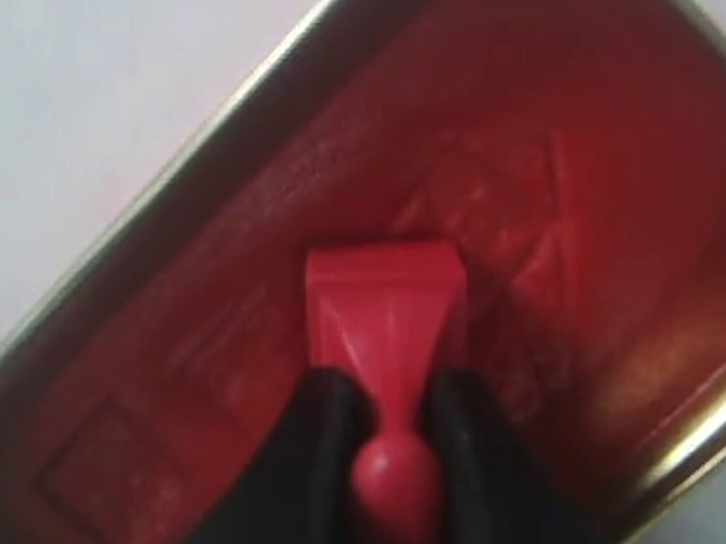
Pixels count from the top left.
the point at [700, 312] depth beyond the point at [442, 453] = 3.9 cm.
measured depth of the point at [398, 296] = 11.2 cm.
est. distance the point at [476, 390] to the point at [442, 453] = 1.3 cm.
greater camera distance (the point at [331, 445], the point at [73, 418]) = The point at [73, 418].
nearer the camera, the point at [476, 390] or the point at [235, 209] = The point at [476, 390].
